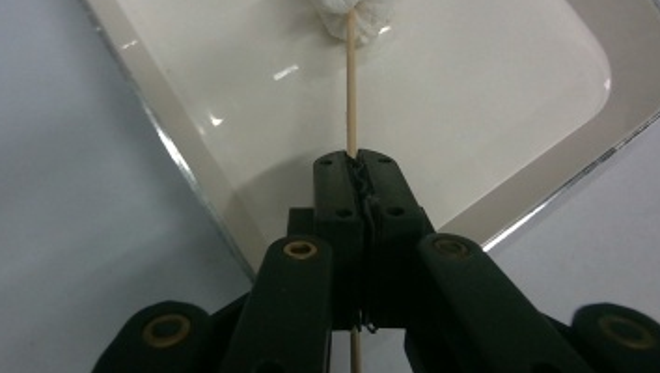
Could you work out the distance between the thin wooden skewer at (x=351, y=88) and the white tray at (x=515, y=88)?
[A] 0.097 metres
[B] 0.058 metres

[B]

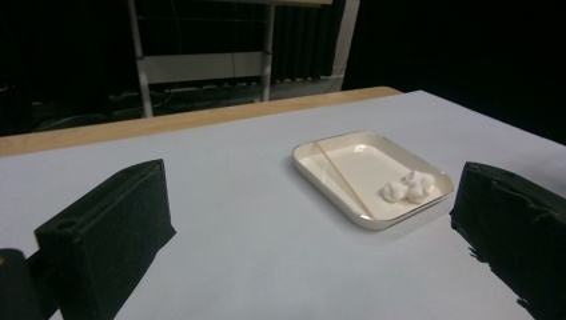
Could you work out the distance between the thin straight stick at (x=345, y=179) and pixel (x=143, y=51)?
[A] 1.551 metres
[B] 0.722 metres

[A]

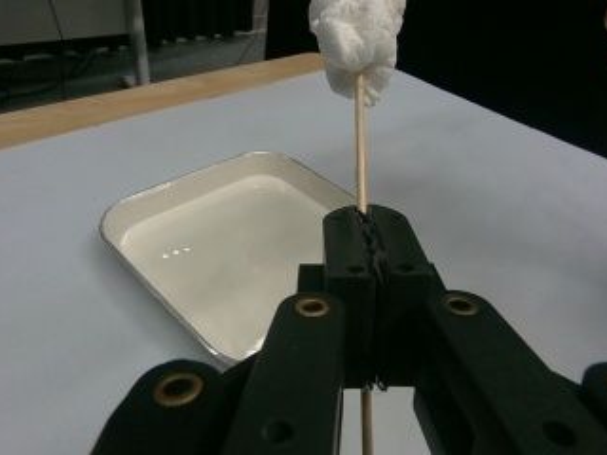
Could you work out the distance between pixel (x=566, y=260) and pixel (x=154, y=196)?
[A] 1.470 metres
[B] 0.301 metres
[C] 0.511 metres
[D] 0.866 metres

[B]

